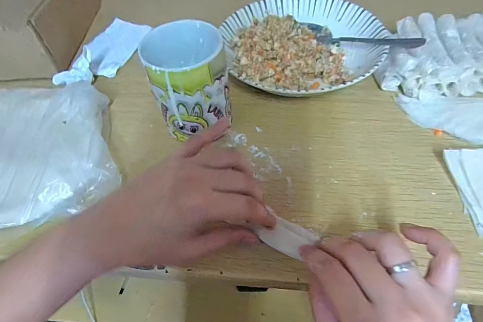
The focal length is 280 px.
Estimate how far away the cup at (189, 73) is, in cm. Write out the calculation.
Opposite edges: (169, 22), (208, 127)
True size ≈ 11.9 cm
Apparent size = √((208 - 169)² + (127 - 22)²) = 112 px
Depth = focal length × true size / apparent size = 280 × 11.9 / 112 = 29.8 cm
